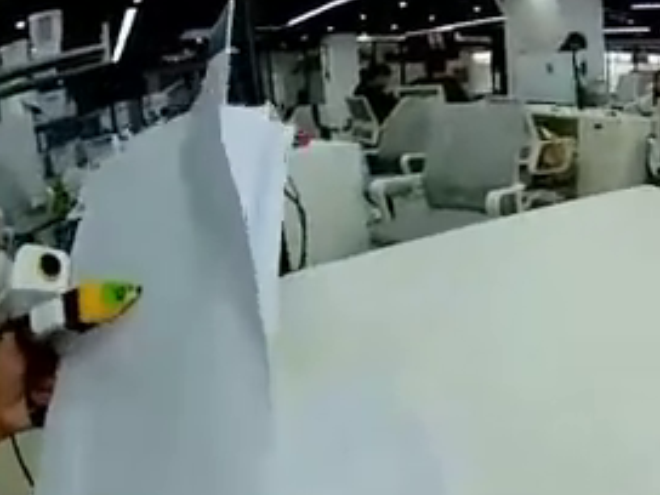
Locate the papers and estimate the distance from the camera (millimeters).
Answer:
(171, 360), 313 millimeters

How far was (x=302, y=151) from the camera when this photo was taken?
214.2 centimetres

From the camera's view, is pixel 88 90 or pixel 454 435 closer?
pixel 454 435

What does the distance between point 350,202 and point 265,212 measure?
1.983 m

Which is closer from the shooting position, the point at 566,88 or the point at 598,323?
the point at 598,323

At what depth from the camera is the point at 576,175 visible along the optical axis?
3369 mm

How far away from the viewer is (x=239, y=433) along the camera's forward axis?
0.909 ft

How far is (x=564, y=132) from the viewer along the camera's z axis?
3.461 m

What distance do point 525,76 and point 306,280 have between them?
5.431 m

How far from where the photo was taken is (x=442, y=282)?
59.1 cm

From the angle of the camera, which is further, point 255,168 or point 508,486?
point 255,168

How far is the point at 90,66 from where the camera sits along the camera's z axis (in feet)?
14.327

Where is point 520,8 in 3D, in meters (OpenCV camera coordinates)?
(2.032, -2.768, 5.043)

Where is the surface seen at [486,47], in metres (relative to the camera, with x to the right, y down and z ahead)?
(1.678, -2.298, 5.258)

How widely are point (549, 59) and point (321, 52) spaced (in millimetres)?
2499

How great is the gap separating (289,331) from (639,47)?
6.187m

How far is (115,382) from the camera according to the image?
1.079 feet

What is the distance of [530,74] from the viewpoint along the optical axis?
17.001ft
